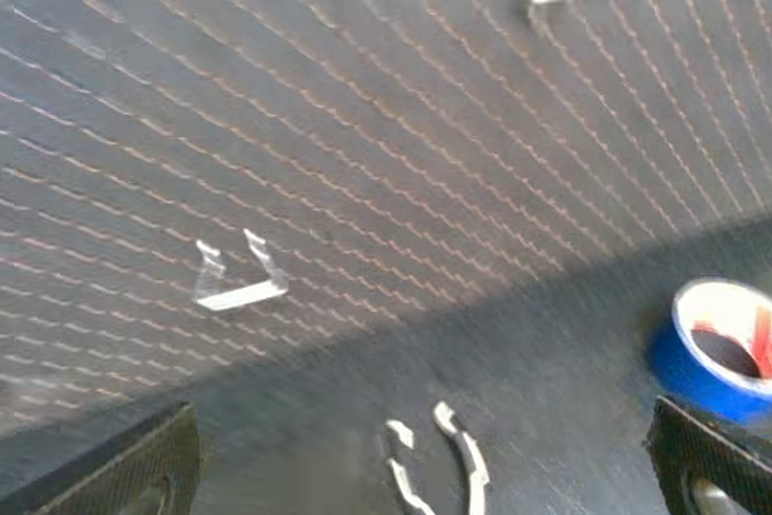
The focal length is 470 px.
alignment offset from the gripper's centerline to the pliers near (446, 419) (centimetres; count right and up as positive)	[1.1, -18.3]
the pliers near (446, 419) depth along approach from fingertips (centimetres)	18.1
